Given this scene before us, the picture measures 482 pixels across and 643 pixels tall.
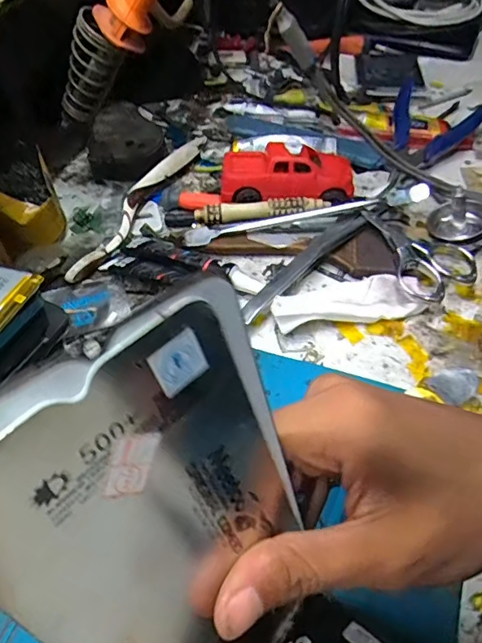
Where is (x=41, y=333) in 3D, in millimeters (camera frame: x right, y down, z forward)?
(-101, 6, 252)

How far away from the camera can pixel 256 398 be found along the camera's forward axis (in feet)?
0.443

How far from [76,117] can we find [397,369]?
278 millimetres

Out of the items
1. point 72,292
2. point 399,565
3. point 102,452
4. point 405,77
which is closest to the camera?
point 102,452

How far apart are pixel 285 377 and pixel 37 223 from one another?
193 mm

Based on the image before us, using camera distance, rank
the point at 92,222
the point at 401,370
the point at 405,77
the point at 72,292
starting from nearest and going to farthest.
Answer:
the point at 401,370
the point at 72,292
the point at 92,222
the point at 405,77

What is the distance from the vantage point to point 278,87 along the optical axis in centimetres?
49.6

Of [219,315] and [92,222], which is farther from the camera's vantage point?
[92,222]

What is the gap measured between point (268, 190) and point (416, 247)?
109 mm

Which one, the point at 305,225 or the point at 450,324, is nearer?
the point at 450,324

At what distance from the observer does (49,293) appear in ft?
1.061

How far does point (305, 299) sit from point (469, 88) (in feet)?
1.042

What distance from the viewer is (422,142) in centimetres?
41.2

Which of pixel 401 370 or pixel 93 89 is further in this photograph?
pixel 93 89

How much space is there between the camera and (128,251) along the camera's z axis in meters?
0.335

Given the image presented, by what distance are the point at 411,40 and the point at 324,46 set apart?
0.101 m

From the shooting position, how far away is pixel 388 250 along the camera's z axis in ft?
1.056

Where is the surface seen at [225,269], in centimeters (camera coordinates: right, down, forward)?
(-1.0, -3.3, 31.6)

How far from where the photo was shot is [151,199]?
0.390 m

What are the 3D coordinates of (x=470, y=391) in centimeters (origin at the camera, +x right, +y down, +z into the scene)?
(12.0, 3.6, 26.3)

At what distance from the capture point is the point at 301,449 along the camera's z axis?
151 millimetres

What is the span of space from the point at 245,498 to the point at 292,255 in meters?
0.219

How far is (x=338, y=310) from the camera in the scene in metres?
0.290
